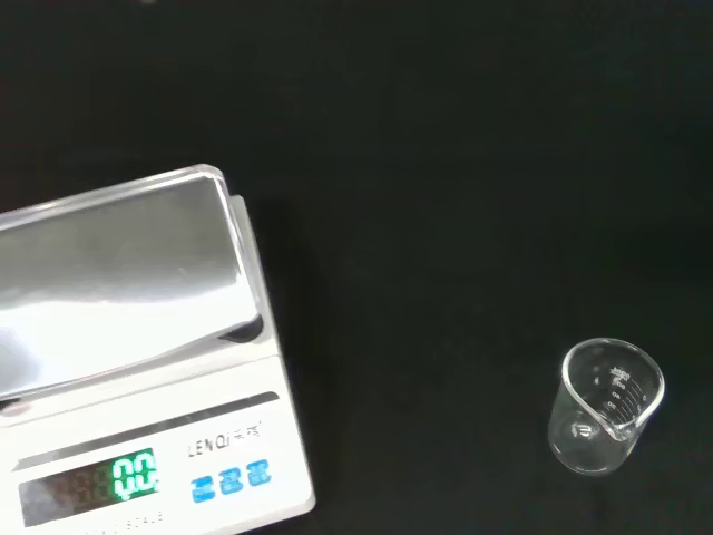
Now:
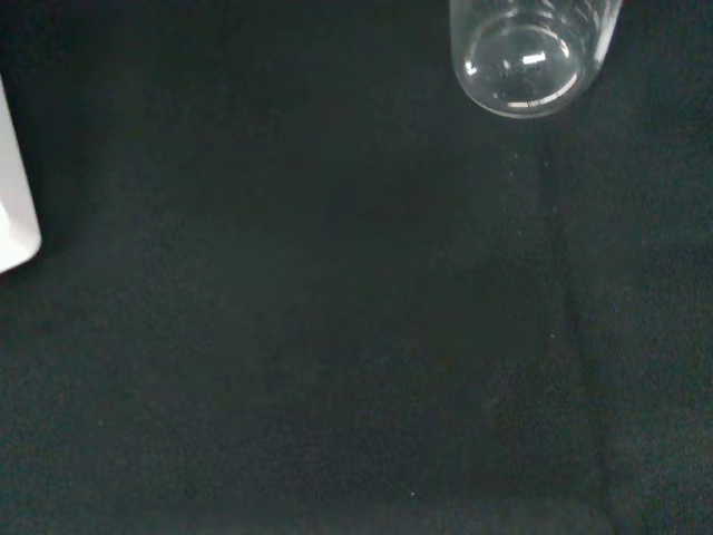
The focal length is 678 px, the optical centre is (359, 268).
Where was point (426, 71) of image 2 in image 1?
[528, 437]
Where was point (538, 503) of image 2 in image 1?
out of view
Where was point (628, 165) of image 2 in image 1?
[642, 516]
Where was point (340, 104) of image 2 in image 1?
[478, 447]
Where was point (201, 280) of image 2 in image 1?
out of view
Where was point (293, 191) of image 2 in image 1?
[450, 496]
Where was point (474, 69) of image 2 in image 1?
[559, 446]
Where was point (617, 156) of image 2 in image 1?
[636, 510]
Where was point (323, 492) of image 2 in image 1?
out of view
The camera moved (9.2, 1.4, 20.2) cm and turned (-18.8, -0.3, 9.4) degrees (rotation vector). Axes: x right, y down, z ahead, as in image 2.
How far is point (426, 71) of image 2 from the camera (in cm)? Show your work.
Same point in image 1: (528, 437)
Lens distortion: small
Corrected for the turn = (528, 437) rotated by (18.8, 0.3, -9.4) degrees = (535, 183)
Shift in y = 183 - 71 = 112 px
Pixels from centre = 183 - 268 = -85 px
Depth = (focal length × move down - pixels from centre × move ahead) / shift = (678 × 1.4 - (-85) × 20.2) / 112 = (949.2 - (-1717)) / 112 = 2666.2 / 112 = 23.8 cm
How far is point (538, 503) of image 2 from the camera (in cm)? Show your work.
Same point in image 1: out of view, so can't triangulate
Depth ≈ 19.4 cm
